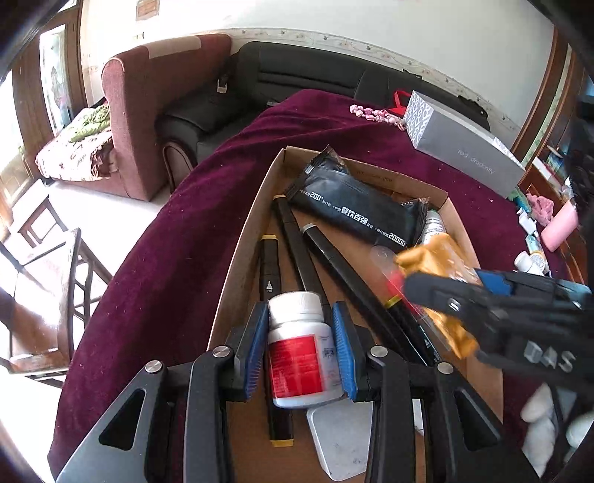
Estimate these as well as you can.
I need to know: is point x=193, y=287 over 30 centimeters from the camera? (Y/N)
N

Distance, point x=456, y=97 to point x=193, y=287? Give it in cm.
~178.7 centimeters

Checking: how far is point x=294, y=167 from point x=480, y=292? Give it in cm.
~19.5 centimeters

Estimate the camera's range to point x=408, y=99. Give it in cm.
~98.6 centimeters

Quick check: how far is point x=253, y=82 from point x=275, y=374? Give it in cm.
~148.9 centimeters

What's the additional depth of point x=253, y=82 compared with point x=275, y=374? Give it in cm.
~99.6 centimeters

I want to know how far point x=456, y=97 is from the camera. Give it in cm.
~99.5 centimeters

Which object, point x=294, y=167 or point x=480, y=292, has more distance to the camera?
point x=294, y=167

